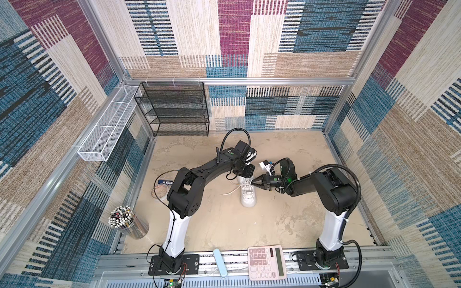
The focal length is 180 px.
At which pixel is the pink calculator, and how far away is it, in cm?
(270, 258), 74.0 cm
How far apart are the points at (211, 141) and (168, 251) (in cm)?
71.0
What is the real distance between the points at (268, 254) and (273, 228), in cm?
11.9
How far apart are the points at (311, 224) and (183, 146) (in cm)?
83.5
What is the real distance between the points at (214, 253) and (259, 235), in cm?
21.4
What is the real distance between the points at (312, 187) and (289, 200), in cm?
36.1
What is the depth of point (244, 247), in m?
0.792
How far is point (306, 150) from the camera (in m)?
1.122
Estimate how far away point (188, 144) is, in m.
1.164
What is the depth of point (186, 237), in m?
0.820
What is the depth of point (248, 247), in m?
0.790
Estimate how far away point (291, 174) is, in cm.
81.0
